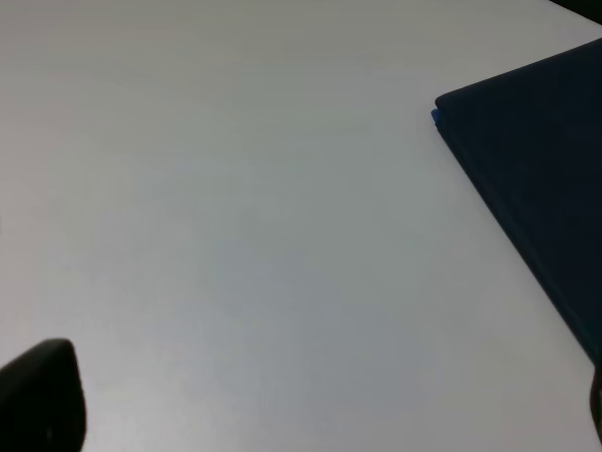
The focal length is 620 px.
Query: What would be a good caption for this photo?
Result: A dark item at the edge of a plain, pale surface.
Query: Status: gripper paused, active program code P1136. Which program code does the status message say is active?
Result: The active program code is P1136.
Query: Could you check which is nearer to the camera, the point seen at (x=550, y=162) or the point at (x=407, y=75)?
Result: the point seen at (x=550, y=162)
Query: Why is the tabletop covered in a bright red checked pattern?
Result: It isn't; it's plain and pale.
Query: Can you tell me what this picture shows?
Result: A mostly bare, pale surface with a dark, flat-looking item at the right and black gripper parts at the lower corners.
